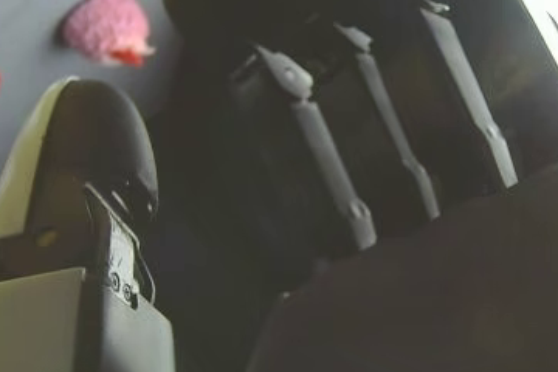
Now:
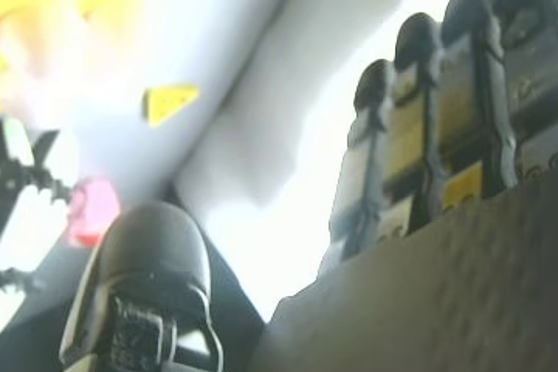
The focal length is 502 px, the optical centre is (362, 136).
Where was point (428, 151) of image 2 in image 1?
moved
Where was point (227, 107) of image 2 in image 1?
out of view
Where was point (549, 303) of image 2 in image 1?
on the gripper
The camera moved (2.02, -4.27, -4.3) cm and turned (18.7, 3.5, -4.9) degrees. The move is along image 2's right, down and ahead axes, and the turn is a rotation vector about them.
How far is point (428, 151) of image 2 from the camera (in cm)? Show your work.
Same point in image 1: it moved, so can't triangulate
Estimated depth ≈ 9.5 cm
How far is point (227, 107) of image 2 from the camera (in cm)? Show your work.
Same point in image 1: out of view, so can't triangulate
Estimated depth ≈ 50.4 cm
